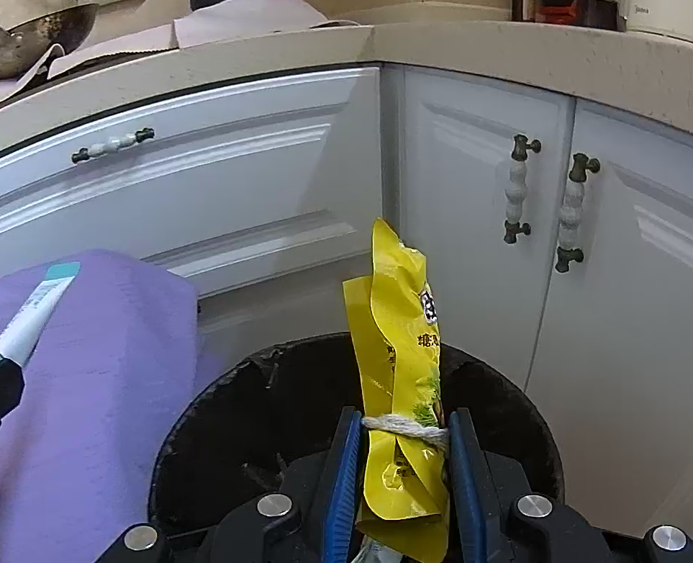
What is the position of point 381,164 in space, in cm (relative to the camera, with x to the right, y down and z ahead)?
(5.2, -18.7, 69.2)

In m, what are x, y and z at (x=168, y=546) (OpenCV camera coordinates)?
(-0.034, 0.046, 0.065)

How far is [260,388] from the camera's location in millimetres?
355

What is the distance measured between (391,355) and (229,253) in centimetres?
59.3

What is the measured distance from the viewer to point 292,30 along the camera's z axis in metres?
0.574

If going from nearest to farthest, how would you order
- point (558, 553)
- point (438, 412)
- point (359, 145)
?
point (558, 553) < point (438, 412) < point (359, 145)

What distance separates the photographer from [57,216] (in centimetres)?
53.2

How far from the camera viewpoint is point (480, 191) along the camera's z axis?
1.696 feet

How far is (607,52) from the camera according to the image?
259mm

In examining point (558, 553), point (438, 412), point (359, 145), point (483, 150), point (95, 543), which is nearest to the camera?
point (558, 553)

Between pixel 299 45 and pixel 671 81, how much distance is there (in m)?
0.508

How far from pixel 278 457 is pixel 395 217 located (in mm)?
497

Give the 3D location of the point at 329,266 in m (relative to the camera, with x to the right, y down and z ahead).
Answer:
(-0.030, -0.028, 0.794)

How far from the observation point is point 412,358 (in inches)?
4.62

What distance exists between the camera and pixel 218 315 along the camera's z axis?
0.769m

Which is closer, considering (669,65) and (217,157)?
(669,65)

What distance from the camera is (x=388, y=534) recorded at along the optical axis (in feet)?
0.323

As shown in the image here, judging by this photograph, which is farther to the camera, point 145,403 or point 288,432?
point 288,432

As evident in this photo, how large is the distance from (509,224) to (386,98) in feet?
1.062

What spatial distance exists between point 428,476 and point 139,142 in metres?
0.556

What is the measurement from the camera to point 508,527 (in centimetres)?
6.6

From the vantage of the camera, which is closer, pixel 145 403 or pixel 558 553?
pixel 558 553

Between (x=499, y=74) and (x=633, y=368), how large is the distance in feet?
1.040
